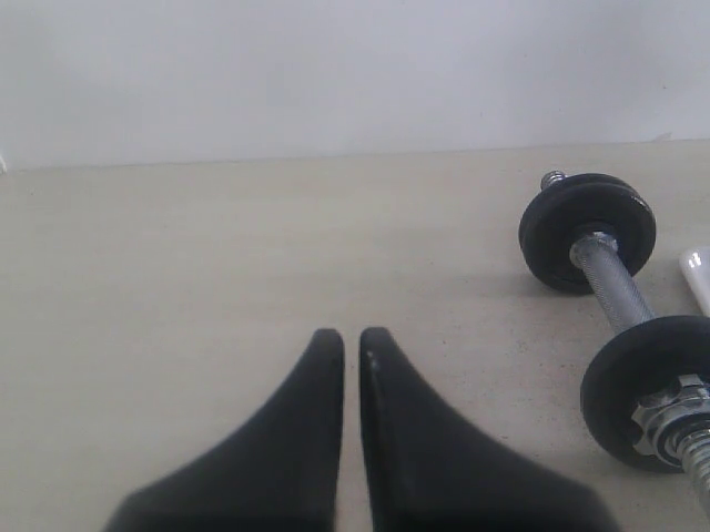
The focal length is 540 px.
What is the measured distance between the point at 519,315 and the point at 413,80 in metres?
0.294

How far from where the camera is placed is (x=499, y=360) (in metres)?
0.354

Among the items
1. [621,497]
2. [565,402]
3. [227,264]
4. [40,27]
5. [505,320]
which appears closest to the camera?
[621,497]

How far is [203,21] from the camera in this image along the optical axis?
1.750 ft

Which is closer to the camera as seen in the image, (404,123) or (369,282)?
(369,282)

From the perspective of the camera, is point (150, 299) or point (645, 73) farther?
point (645, 73)

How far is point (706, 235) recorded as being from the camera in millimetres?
459

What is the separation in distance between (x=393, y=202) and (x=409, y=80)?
5.43 inches

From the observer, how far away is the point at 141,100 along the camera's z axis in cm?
57.8

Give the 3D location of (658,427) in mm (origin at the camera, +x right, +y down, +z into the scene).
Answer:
(131, 80, 237)

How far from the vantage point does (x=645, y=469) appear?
0.271 metres

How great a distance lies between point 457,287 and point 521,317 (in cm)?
5.4

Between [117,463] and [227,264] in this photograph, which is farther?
[227,264]

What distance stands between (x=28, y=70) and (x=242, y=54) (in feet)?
0.718

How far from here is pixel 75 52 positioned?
1.803 feet

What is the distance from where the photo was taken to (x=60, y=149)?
61.2cm

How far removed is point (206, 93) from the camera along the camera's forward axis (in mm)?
575

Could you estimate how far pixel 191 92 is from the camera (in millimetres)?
574

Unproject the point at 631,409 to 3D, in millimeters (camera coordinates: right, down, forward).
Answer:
(128, 77, 254)

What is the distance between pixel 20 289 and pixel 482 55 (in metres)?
0.472

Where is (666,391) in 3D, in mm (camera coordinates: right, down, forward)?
(138, 66, 243)

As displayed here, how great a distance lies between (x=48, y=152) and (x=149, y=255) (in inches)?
9.70

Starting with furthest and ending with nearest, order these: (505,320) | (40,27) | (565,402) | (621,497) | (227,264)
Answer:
(40,27), (227,264), (505,320), (565,402), (621,497)
